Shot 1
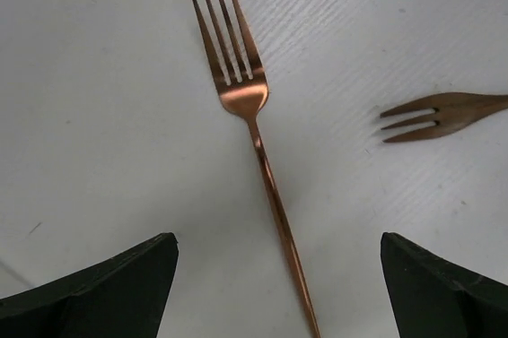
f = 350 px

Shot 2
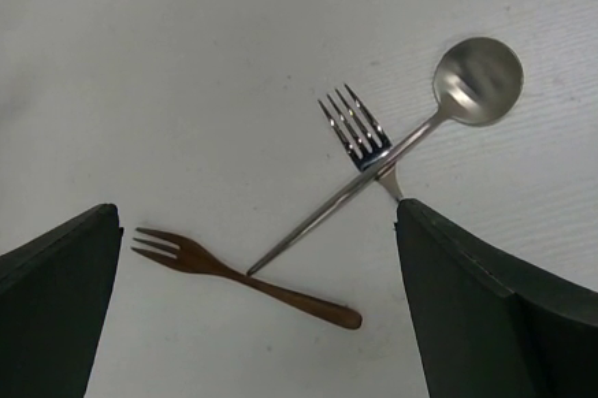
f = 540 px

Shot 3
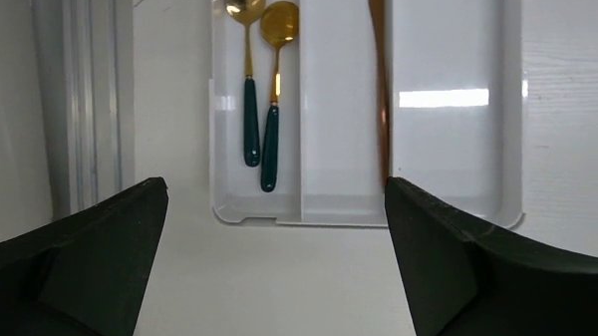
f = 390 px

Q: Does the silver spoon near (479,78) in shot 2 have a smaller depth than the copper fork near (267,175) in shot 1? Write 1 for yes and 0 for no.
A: 0
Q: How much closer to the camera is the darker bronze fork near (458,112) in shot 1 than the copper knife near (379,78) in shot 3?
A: 171 mm
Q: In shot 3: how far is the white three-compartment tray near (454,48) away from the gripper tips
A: About 281 mm
